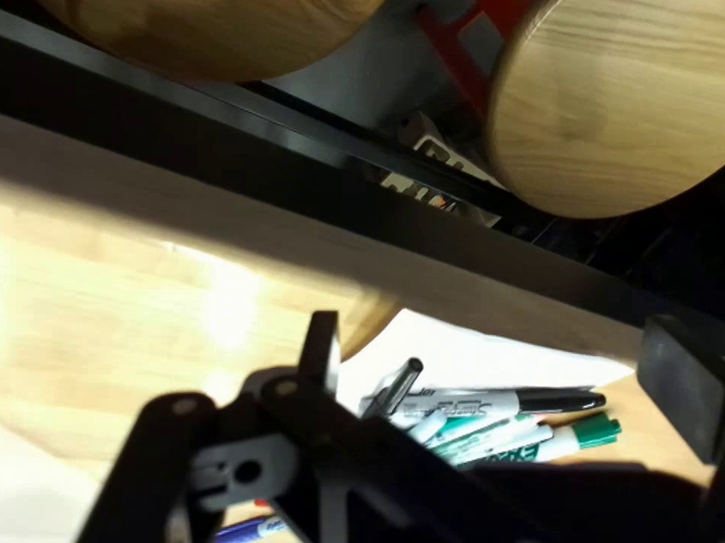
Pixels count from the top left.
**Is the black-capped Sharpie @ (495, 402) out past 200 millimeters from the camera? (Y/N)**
Y

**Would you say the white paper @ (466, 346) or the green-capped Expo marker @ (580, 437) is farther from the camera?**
the green-capped Expo marker

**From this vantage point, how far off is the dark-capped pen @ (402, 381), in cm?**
roughly 26.2 centimeters

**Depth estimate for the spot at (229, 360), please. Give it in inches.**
roughly 10.4 inches

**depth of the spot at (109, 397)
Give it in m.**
roughly 0.273 meters

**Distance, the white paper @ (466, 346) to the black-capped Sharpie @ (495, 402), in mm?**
roughly 61 millimeters

